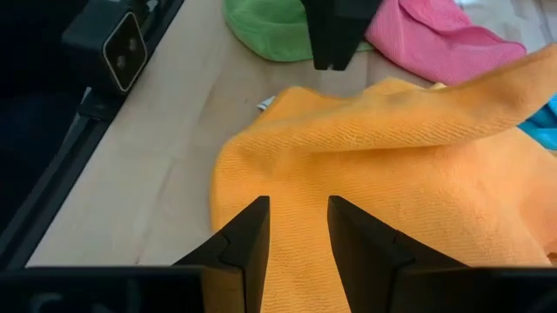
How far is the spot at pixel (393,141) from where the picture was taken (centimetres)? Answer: Its depth is about 16.4 cm.
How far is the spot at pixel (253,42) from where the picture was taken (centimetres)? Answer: Its depth is about 26.0 cm.
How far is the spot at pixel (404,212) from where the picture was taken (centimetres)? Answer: Its depth is about 17.6 cm.
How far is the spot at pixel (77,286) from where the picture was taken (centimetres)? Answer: Its depth is about 3.5 cm.
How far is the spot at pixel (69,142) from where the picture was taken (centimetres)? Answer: Its depth is about 19.3 cm.
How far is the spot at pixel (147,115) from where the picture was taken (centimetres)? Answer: Its depth is about 21.6 cm.
